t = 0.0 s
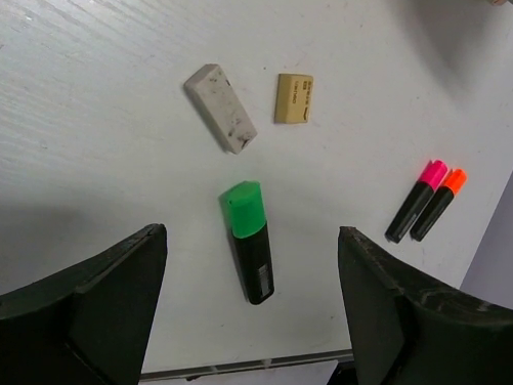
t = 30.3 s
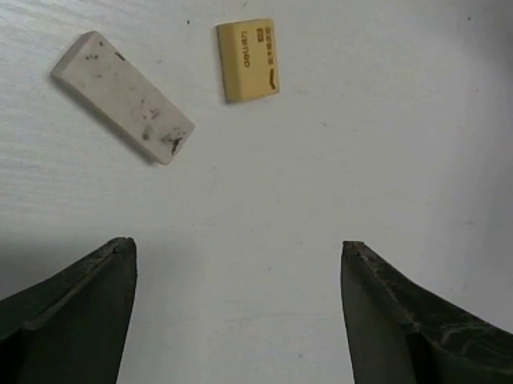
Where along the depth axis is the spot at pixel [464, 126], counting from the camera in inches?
14.2in
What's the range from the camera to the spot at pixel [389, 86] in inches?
11.9in
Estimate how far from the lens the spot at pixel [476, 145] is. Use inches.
14.8in
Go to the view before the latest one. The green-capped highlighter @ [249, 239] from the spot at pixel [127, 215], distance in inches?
3.4in
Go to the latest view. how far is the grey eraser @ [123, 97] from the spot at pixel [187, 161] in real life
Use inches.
1.8in
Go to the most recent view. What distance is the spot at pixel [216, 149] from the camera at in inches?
9.4in
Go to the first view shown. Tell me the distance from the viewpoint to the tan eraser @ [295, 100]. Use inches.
10.5in
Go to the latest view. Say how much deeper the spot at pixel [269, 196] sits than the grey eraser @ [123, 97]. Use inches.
2.7in
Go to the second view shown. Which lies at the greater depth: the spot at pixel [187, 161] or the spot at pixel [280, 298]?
The spot at pixel [280, 298]
